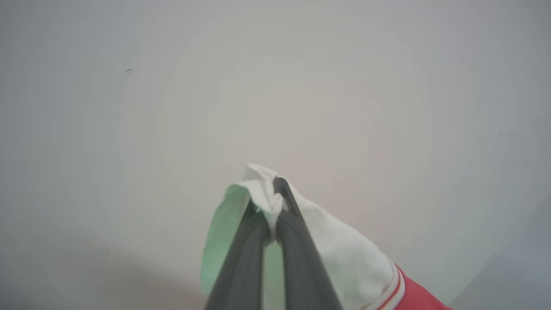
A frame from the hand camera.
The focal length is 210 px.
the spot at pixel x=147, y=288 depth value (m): 0.333
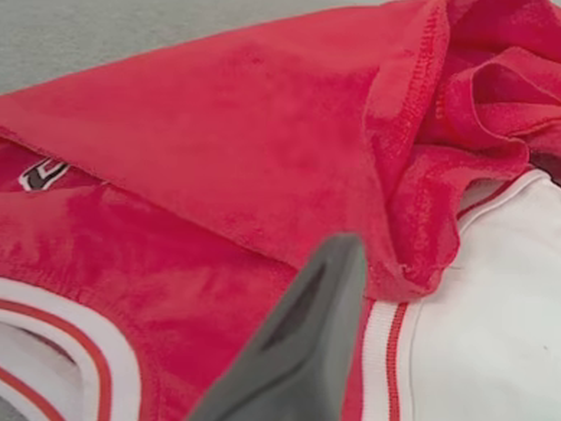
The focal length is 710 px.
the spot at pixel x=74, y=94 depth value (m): 0.351
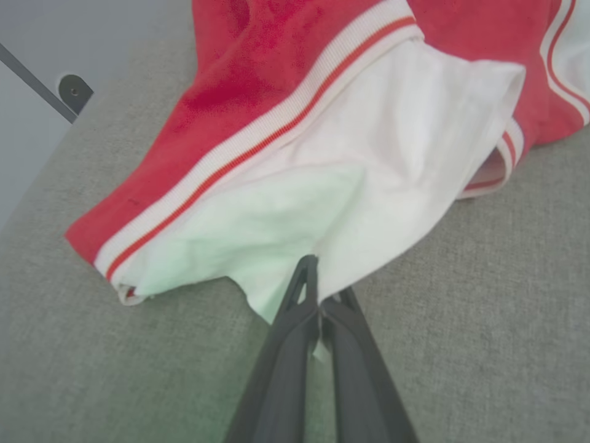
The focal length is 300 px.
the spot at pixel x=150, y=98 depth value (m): 0.180
